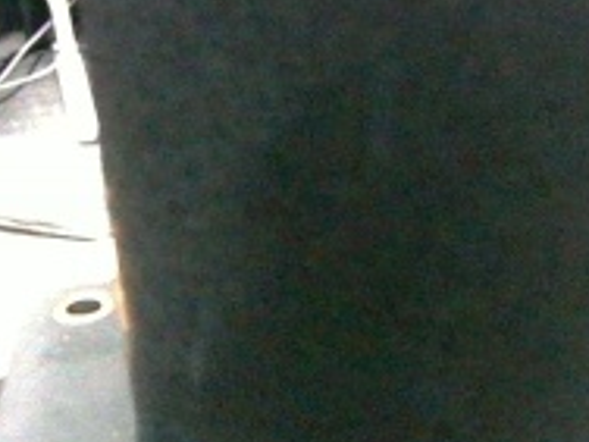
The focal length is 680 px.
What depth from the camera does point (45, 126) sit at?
5.178 feet

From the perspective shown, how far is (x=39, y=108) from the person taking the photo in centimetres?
164.7

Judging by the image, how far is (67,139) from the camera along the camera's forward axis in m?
1.537

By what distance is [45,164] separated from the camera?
145.7cm

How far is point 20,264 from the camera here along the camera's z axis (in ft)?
3.907
